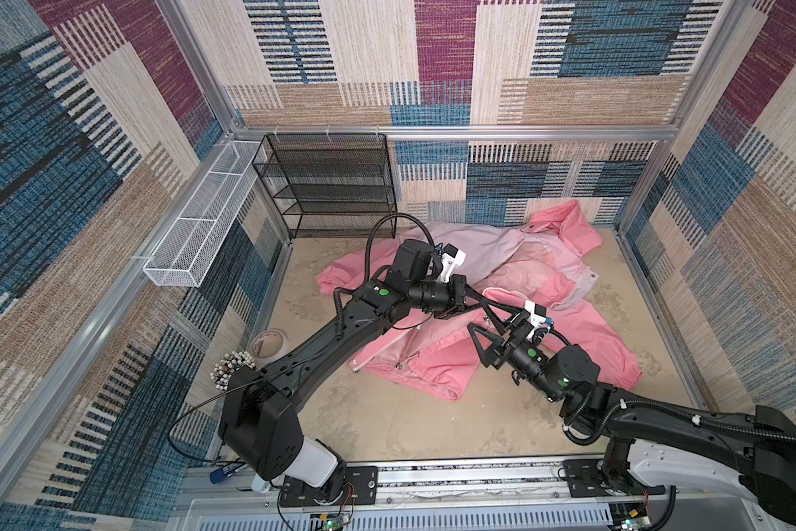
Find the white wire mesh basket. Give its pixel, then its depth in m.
(183, 256), 0.714 m
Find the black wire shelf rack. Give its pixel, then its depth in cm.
(323, 184), 111.9 cm
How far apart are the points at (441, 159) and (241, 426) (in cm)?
84.2
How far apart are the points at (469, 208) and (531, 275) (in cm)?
32.5
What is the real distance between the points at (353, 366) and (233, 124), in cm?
69.8
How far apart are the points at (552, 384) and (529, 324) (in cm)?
10.7
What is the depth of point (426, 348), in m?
0.846
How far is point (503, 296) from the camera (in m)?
0.798
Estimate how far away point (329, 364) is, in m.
0.494
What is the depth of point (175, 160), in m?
0.762
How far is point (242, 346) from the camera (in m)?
1.000
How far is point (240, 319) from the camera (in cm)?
97.9
